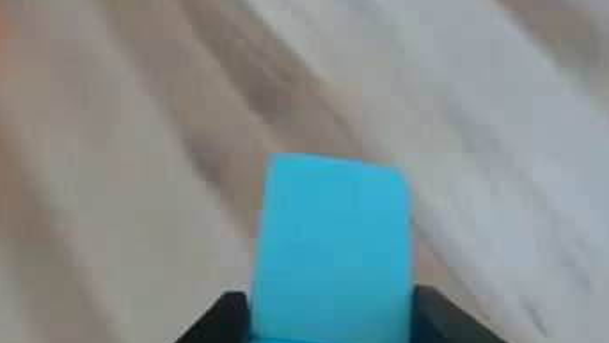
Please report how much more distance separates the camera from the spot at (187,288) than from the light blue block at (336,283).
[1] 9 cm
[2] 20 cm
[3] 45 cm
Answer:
2
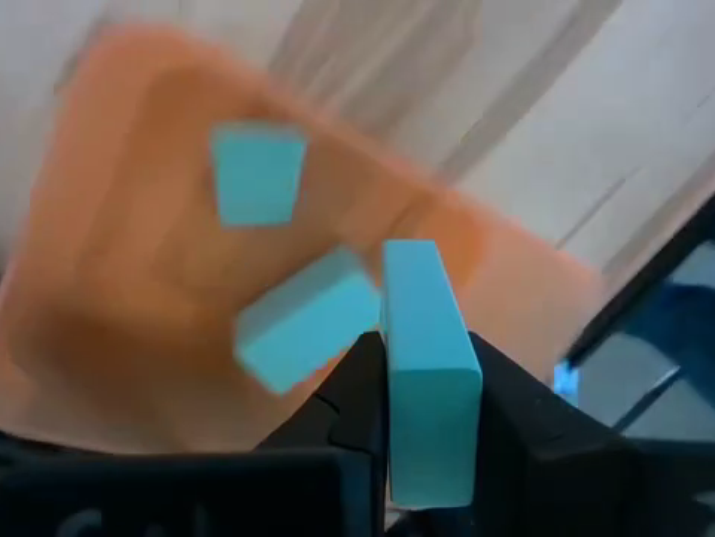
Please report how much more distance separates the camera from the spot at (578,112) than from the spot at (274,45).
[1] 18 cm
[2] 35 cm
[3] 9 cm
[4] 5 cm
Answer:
4
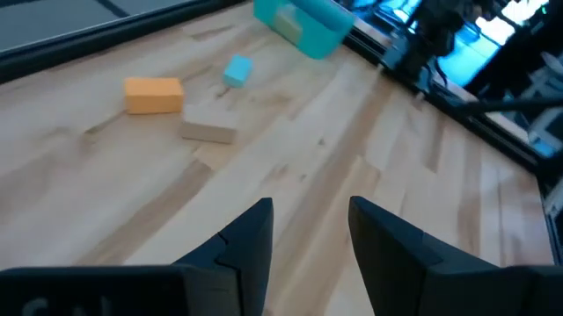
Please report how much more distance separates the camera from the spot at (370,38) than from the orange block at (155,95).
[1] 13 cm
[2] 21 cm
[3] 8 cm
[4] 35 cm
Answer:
4
